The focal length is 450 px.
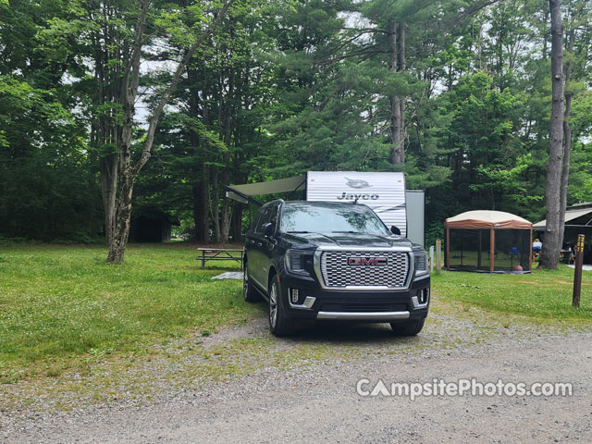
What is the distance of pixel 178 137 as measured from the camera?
31375 millimetres

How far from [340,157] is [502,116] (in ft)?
50.1

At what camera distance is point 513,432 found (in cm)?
323

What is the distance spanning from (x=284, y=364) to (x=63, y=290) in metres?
6.54

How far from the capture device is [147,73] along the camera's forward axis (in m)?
28.1

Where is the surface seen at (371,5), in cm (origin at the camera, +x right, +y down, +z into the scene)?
(317, -912, 1892)

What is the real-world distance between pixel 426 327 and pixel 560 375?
94.1 inches

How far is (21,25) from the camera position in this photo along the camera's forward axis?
23.5 metres

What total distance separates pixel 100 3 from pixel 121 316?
19975 millimetres

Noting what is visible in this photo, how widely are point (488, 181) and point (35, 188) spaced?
29.5 meters

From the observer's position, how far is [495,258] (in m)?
17.0

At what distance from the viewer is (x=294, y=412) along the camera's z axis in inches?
141

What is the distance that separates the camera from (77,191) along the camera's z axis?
2877 centimetres

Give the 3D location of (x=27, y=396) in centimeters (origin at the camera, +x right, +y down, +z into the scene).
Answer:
(-231, 150, 388)

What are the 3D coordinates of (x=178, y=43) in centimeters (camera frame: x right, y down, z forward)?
(-397, -608, 1529)

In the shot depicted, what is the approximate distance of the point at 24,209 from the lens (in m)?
27.9

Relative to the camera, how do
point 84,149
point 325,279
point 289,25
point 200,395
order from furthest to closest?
point 84,149 → point 289,25 → point 325,279 → point 200,395

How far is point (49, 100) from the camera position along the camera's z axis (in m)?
22.2

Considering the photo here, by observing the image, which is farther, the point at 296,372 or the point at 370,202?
the point at 370,202

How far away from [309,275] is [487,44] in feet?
115

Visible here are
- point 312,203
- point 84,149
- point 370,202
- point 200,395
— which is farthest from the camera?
point 84,149

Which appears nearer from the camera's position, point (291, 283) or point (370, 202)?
point (291, 283)

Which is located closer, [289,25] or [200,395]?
[200,395]
